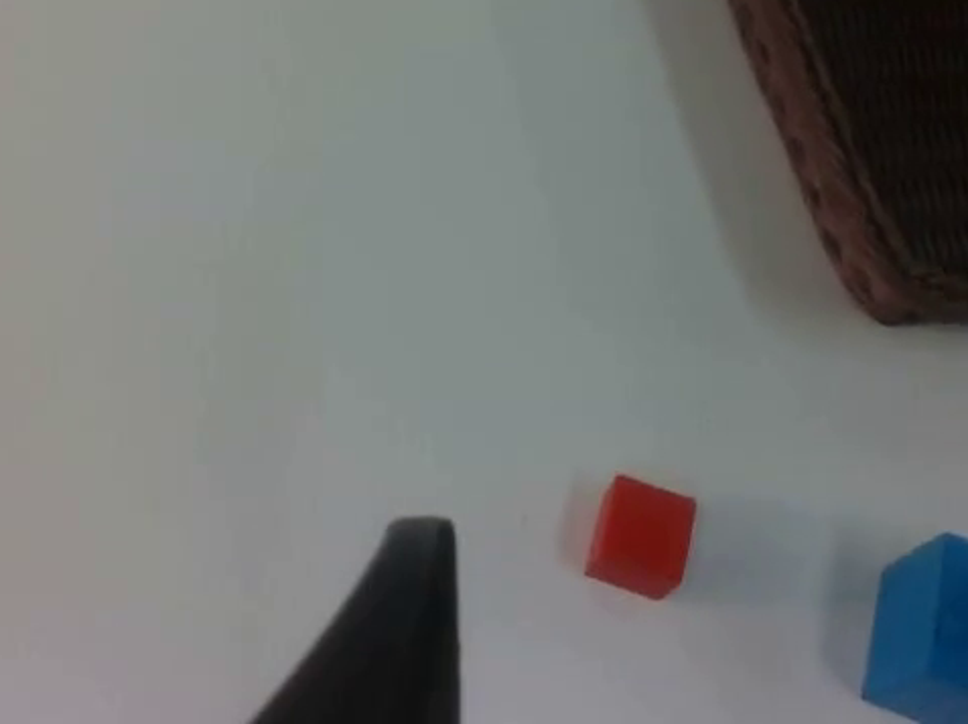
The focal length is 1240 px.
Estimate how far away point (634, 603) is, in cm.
43.2
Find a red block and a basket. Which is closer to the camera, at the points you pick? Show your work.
Red block: at (640, 534), depth ~ 41.5 cm
Basket: at (932, 33), depth ~ 57.6 cm
Compare the depths: 41.5 < 57.6
Answer: red block
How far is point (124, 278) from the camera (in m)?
0.460
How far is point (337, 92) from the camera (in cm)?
51.7
